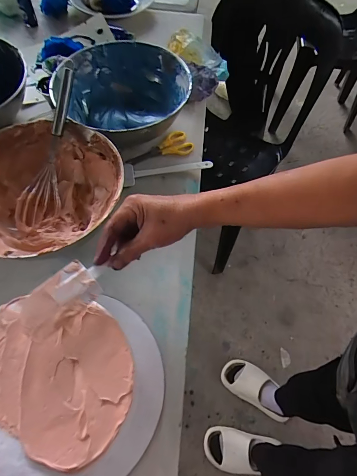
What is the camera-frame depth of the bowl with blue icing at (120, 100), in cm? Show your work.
Edge pixels: (48, 92), (191, 92)
True span across the view ≈ 26.9 cm
Span in pixels = 191 - 48 = 143 px
Focal length ≈ 310 px
Depth = focal length × true span / span in pixels = 310 × 26.9 / 143 = 58.3 cm
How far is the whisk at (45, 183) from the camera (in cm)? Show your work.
Edge pixels: (73, 67), (16, 227)
True span across the view ≈ 26.9 cm
Span in pixels = √((73 - 16)² + (227 - 67)²) = 170 px
Depth = focal length × true span / span in pixels = 310 × 26.9 / 170 = 49.1 cm
